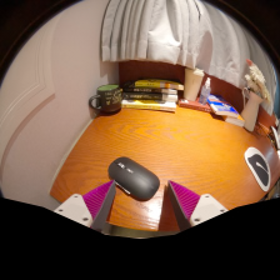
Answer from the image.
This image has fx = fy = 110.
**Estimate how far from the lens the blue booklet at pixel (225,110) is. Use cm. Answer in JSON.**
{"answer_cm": 36.1}

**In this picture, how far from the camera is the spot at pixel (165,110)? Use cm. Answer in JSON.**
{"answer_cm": 41.5}

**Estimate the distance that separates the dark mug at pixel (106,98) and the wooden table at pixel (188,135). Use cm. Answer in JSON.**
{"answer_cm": 28.5}

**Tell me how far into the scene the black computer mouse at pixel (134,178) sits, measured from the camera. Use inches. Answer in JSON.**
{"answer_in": 6.9}

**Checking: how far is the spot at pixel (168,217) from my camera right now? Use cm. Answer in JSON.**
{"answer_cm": 15.3}

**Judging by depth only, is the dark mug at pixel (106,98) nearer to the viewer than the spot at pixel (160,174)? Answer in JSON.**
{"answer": false}

